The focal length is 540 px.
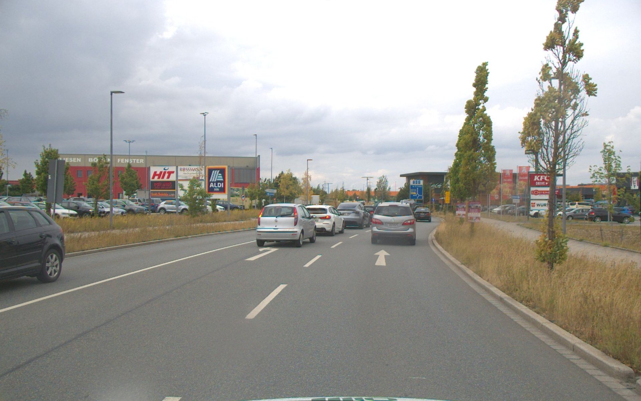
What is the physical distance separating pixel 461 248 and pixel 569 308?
390 inches

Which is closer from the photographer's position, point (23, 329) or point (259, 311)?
point (23, 329)

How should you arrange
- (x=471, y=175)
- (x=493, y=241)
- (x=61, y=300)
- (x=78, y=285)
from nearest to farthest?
(x=61, y=300)
(x=78, y=285)
(x=493, y=241)
(x=471, y=175)

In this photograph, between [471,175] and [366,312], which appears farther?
[471,175]

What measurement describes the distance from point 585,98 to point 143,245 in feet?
52.2

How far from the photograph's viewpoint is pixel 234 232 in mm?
30355

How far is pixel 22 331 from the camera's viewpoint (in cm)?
631

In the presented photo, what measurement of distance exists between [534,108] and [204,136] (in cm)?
3591

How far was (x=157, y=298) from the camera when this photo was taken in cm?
853

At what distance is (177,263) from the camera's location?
13710 millimetres

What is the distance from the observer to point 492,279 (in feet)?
34.4

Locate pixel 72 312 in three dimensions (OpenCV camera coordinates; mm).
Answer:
(-3475, 1516, 7412)

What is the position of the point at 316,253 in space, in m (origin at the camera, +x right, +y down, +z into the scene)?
(-0.28, 1.64, 16.46)

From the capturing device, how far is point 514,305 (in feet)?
26.5

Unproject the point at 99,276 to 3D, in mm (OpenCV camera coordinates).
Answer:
(-4739, 1576, 11316)

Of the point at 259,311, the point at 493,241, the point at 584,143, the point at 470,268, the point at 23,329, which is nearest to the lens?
the point at 23,329

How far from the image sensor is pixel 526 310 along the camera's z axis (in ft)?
24.8

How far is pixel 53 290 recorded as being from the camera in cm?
947

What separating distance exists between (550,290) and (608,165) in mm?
28489

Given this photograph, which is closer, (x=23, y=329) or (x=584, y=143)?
(x=23, y=329)

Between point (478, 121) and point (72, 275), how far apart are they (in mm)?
17300

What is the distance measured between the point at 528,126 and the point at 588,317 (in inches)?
205

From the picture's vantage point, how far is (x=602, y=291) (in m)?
7.64
